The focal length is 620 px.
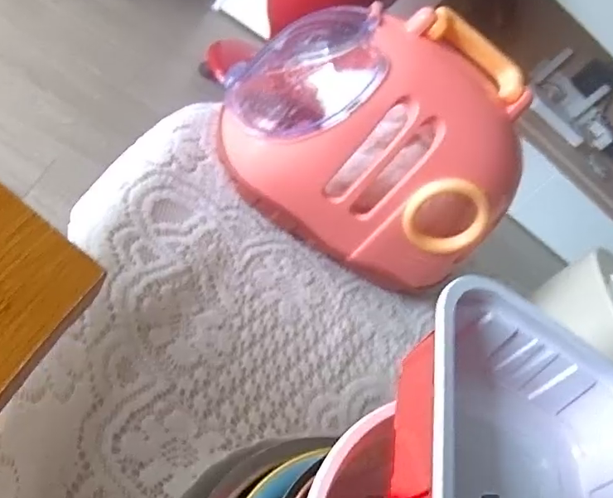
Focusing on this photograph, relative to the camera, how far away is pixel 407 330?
1.492 ft

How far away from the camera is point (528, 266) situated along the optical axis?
167.3 centimetres

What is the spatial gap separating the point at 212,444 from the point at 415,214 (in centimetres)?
19.7

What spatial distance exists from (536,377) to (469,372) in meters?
0.026

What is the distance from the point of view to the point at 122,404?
0.941 ft

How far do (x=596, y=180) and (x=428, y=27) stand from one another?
1.550 m

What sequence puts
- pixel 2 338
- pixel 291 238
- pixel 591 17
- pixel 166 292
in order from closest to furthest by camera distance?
pixel 2 338, pixel 166 292, pixel 291 238, pixel 591 17

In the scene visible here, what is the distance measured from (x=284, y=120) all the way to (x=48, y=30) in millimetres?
951

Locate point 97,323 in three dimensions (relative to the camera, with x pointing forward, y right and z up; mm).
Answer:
(305, -108, -34)

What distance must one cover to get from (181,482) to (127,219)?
0.160m

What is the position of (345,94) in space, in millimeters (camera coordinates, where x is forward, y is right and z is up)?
(376, 21, 96)

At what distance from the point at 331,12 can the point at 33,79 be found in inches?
31.45

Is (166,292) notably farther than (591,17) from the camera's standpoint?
No

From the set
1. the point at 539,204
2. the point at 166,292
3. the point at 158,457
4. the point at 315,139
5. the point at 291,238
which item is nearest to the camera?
the point at 158,457

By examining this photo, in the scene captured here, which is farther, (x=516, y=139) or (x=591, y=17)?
(x=591, y=17)

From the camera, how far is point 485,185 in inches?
15.76

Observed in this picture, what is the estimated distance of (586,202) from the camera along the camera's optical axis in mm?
1681

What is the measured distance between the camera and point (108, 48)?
118.3cm

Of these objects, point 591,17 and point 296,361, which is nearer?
point 296,361

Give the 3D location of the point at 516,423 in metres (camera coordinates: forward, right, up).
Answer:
(0.214, 0.077, -0.064)

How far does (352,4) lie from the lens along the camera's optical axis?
112.1 centimetres

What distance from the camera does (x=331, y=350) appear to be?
0.395 metres

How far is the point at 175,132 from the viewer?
0.444 metres
